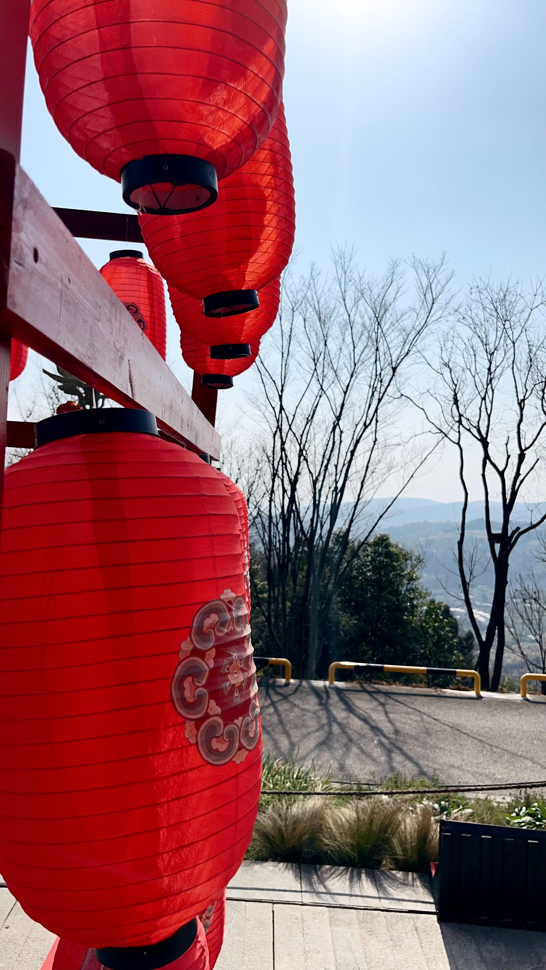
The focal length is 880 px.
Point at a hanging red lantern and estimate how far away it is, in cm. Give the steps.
Location: (232, 234)
Edge pixels: (187, 294), (289, 146)
Size in the image = sqrt((289 - 187)^2 + (294 - 146)^2) = 180 px
Actual size ≈ 36.7 cm
Distance from the camera = focal length * actual size / size in the image = 880 * 36.7 / 180 = 179.4 cm
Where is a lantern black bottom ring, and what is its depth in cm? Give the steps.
Location: (169, 184)
Edge pixels: (121, 183), (217, 184)
Size in the image = sqrt((217 - 121)^2 + (184 - 183)^2) = 96 px
Actual size ≈ 14.1 cm
Distance from the camera = focal length * actual size / size in the image = 880 * 14.1 / 96 = 129.2 cm
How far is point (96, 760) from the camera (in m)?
1.088
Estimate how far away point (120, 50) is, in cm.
118.6
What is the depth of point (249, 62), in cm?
124.6
